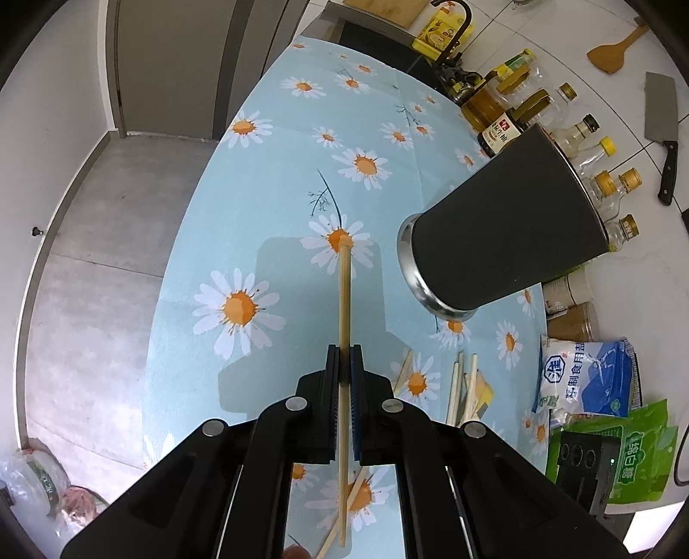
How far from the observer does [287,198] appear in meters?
0.211

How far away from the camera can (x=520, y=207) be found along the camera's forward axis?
13.6cm

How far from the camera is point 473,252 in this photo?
0.179 metres

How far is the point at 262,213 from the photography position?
7.76 inches

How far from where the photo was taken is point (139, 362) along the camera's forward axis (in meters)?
0.760

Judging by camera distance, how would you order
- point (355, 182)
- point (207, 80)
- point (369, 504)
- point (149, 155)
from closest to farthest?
point (369, 504) < point (355, 182) < point (207, 80) < point (149, 155)

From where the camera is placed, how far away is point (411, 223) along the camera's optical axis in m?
0.252

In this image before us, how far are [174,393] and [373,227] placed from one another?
21.0 cm

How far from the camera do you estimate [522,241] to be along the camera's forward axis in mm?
145

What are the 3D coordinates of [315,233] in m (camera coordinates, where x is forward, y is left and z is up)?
(0.212, 0.025, 0.044)

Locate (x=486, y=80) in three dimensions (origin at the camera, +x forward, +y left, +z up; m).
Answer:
(0.457, -0.361, 0.537)

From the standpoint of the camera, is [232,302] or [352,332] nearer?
[232,302]

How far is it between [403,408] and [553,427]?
1.281 ft

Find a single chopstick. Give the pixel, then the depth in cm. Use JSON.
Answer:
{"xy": [345, 301], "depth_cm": 14.4}

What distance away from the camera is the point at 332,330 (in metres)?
0.191

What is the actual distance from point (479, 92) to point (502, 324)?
53.3cm

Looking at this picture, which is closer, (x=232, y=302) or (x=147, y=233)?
(x=232, y=302)

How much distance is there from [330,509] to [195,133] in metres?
1.591
